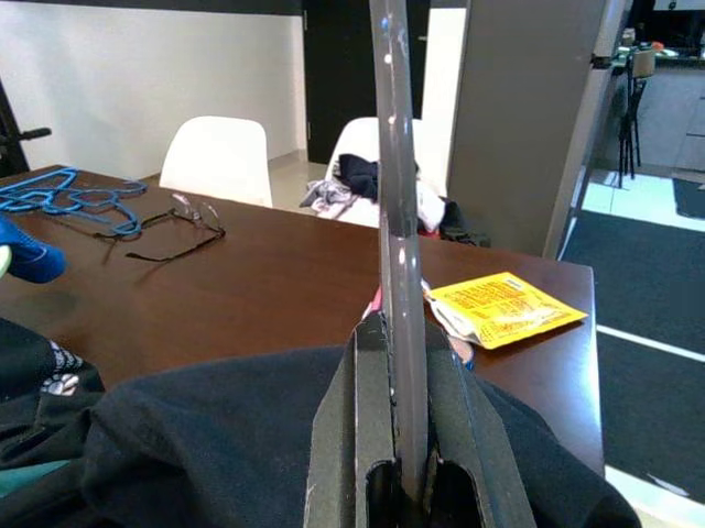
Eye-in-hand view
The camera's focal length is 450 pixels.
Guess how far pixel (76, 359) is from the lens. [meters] 0.357m.
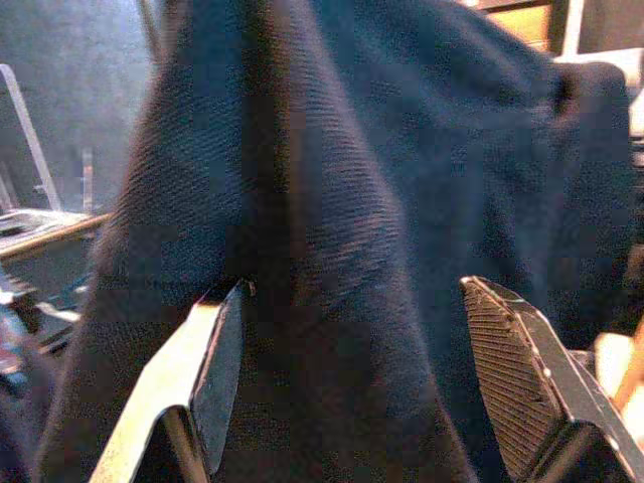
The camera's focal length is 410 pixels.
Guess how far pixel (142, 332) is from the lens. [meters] 0.090m.
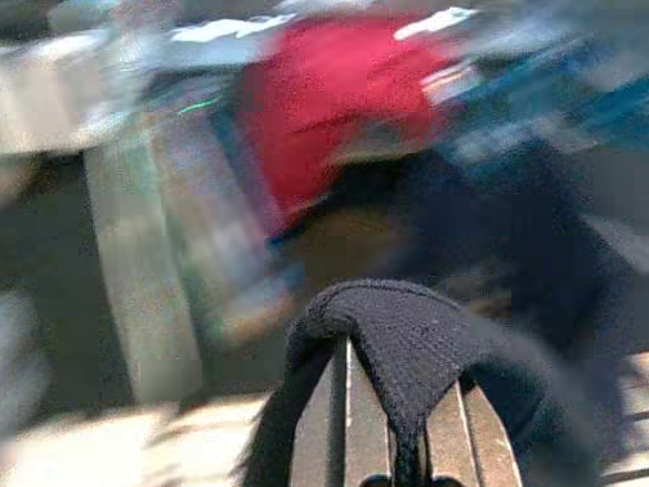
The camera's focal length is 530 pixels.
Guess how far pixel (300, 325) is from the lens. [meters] 0.109m.
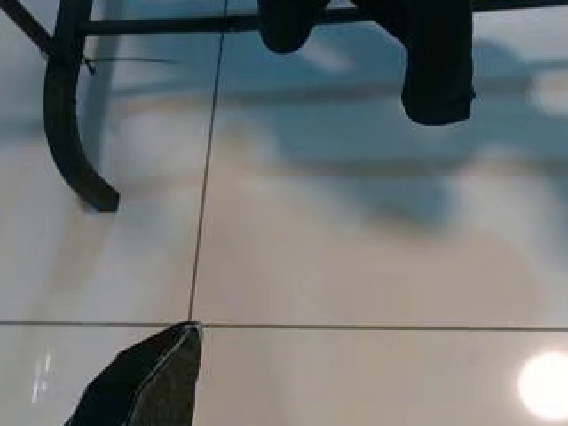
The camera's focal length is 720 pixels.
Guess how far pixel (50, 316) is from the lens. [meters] 0.845m.
